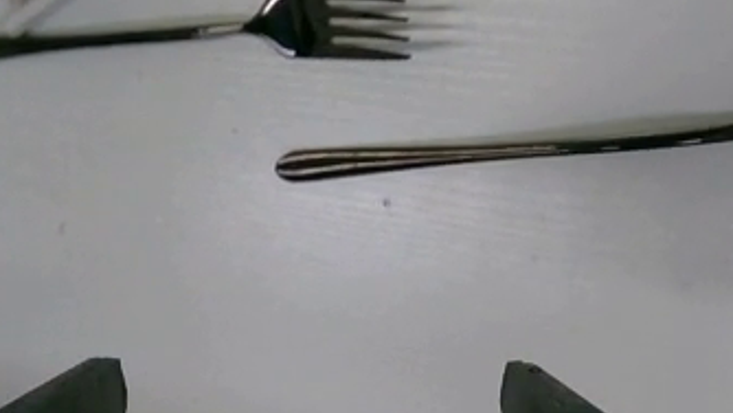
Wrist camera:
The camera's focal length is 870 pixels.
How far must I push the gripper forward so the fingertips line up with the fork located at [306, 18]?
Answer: 157 millimetres
